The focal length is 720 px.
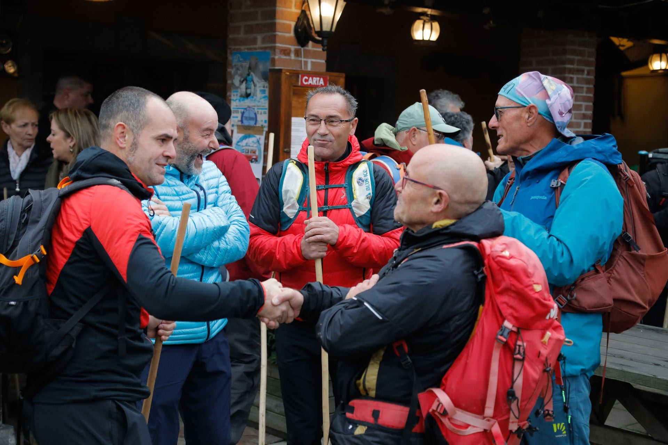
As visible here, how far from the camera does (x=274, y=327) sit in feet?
8.82

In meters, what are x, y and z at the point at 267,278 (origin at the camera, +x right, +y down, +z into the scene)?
(-0.42, 0.35, 4.50)

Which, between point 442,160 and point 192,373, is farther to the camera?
point 192,373

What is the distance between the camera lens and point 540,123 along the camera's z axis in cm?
287

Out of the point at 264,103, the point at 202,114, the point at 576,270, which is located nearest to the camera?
the point at 576,270

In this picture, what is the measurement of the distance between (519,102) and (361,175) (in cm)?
84

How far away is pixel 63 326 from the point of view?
2166 millimetres

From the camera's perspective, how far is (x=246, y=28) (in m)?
6.38

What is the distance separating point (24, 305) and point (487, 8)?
6534 millimetres

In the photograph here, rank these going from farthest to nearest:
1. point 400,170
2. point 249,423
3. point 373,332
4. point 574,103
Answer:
point 574,103, point 249,423, point 400,170, point 373,332

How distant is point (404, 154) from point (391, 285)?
271 centimetres

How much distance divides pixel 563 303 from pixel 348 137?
1330 mm

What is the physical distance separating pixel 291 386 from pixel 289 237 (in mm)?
681

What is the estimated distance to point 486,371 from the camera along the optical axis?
2.04 metres

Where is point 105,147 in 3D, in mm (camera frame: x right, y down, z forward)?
(-792, -262, 2504)

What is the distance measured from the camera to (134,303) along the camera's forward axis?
230 centimetres

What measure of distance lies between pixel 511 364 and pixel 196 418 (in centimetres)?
176

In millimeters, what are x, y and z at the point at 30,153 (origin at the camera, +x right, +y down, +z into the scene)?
(-2190, -500, 5195)

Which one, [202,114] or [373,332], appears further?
[202,114]

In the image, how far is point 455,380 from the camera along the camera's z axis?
206cm

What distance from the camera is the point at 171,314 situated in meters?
2.23

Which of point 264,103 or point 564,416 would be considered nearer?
point 564,416

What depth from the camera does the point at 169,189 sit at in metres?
3.09
